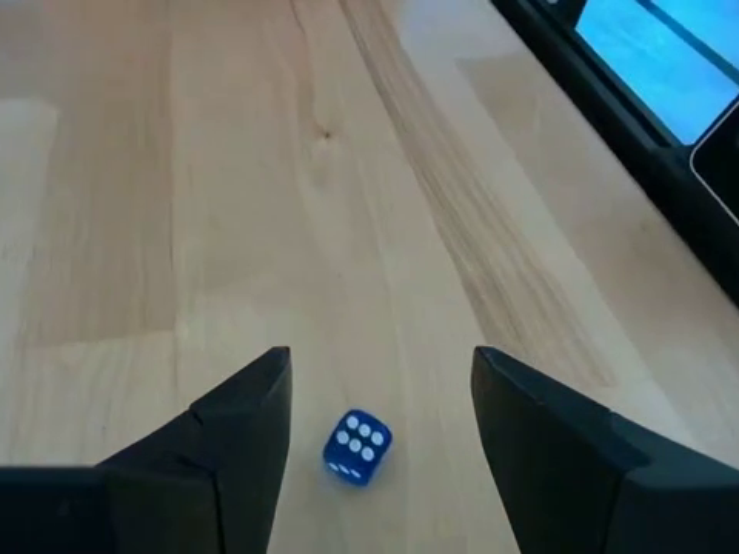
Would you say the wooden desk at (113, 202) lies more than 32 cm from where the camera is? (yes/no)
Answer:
No
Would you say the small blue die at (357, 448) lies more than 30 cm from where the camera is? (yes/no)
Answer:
No
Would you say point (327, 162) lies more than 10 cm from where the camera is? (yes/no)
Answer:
Yes
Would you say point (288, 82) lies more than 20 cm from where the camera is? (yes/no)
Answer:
Yes
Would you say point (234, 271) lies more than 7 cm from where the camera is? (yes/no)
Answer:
Yes
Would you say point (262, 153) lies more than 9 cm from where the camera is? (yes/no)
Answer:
Yes
